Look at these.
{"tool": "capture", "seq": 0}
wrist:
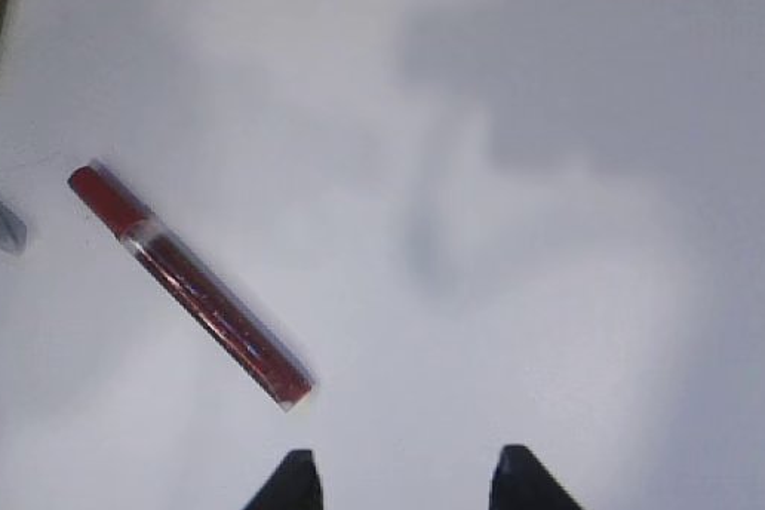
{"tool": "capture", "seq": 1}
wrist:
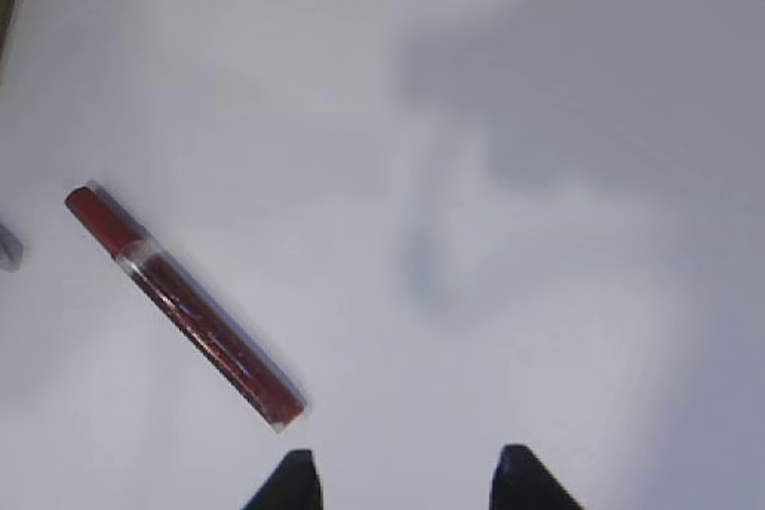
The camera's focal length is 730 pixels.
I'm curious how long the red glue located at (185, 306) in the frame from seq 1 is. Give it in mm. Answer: 130 millimetres
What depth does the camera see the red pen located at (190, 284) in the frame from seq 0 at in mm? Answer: 295 millimetres
